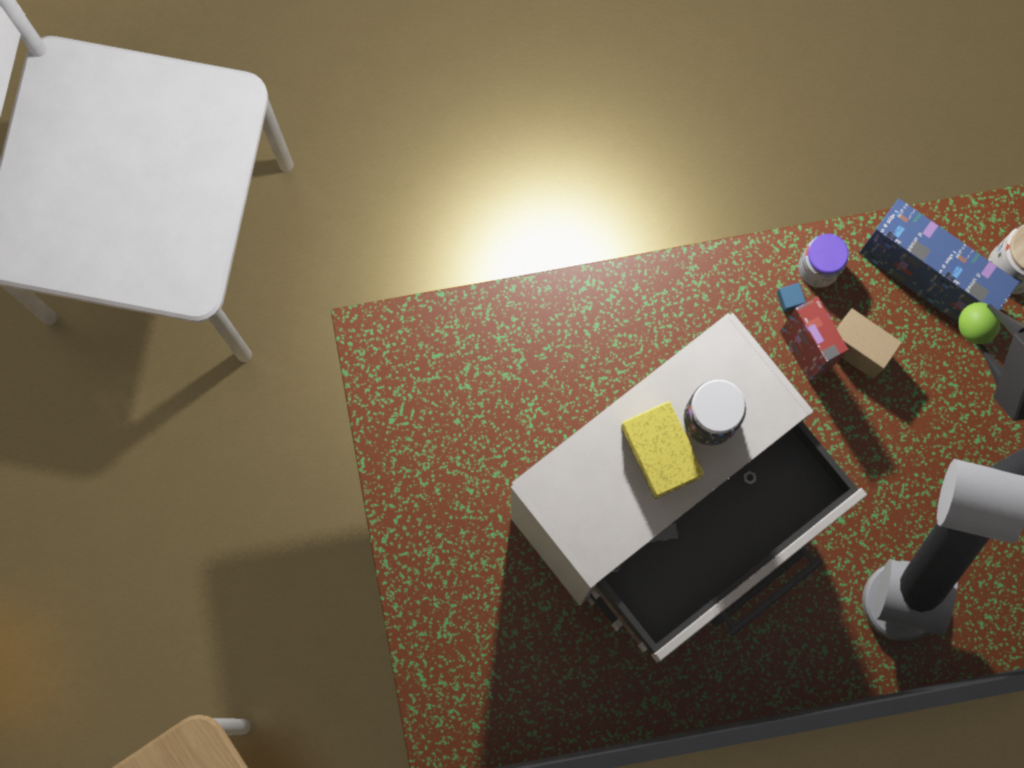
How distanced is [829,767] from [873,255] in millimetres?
1047

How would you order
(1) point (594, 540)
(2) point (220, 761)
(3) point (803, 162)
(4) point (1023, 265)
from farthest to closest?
(3) point (803, 162), (2) point (220, 761), (4) point (1023, 265), (1) point (594, 540)

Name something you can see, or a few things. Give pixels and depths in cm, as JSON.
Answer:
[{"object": "sponge", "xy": [662, 450], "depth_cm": 262.1}]

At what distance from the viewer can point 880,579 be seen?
297.2cm

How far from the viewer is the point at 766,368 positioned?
105.38 inches

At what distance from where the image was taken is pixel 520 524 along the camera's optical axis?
296.9 cm

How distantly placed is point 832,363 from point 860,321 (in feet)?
0.262

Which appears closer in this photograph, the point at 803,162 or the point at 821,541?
the point at 821,541

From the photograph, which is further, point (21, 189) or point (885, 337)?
point (21, 189)

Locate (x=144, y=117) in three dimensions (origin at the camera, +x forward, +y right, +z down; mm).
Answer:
(3351, -624, -452)

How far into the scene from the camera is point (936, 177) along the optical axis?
381.0 centimetres

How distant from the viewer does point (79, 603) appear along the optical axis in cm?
367.1

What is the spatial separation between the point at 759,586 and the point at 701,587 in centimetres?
9.5

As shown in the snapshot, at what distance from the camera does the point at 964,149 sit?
150.36 inches

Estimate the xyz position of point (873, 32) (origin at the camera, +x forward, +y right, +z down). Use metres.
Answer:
(3.859, 0.706, -0.687)

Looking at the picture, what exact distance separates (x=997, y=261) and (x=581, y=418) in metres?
0.688

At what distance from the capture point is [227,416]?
12.239ft

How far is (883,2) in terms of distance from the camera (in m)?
3.869
